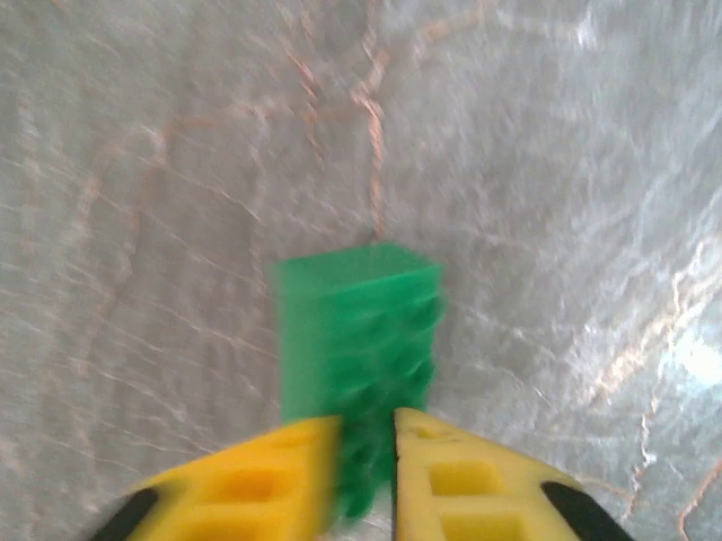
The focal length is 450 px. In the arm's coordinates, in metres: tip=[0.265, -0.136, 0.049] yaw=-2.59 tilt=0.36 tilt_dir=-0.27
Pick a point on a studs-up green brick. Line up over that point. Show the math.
Studs-up green brick: at (359, 309)
Spot straight below the gripper: (361, 435)
Gap right in the picture ≈ -0.001 m
Gap up in the picture ≈ 0.027 m
Picture right, in the arm's axes = (cos(yaw), sin(yaw)) = (cos(-2.59), sin(-2.59)) = (-0.852, -0.524)
Picture up, in the arm's axes = (-sin(yaw), cos(yaw)) = (0.524, -0.852)
Move = gap right × picture right + gap up × picture up = -0.001 × (-0.852, -0.524) + 0.027 × (0.524, -0.852) = (0.015, -0.022) m
Target = tip + move = (0.265, -0.136) + (0.015, -0.022) = (0.280, -0.158) m
Length of the move = √(0.015² + (-0.022)²) = 0.027 m
Already lined up (within 0.02 m)? 0.027 ≥ 0.02, so no
